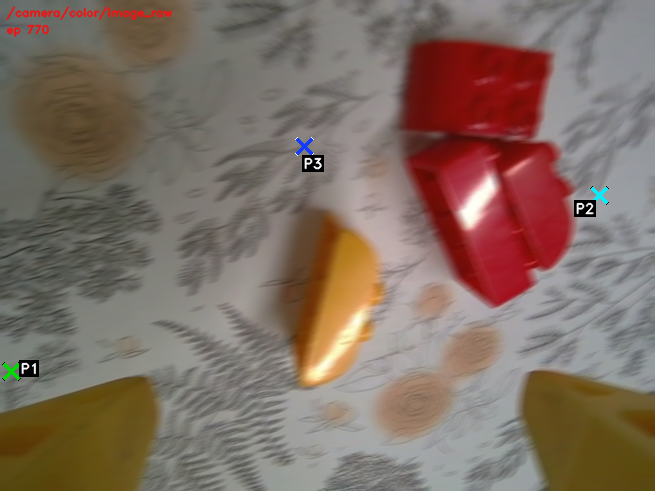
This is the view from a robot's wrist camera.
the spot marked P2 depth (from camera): 18.8 centimetres.
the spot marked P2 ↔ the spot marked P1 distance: 27.2 centimetres.
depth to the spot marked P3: 15.7 centimetres.
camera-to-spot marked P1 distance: 16.2 centimetres.
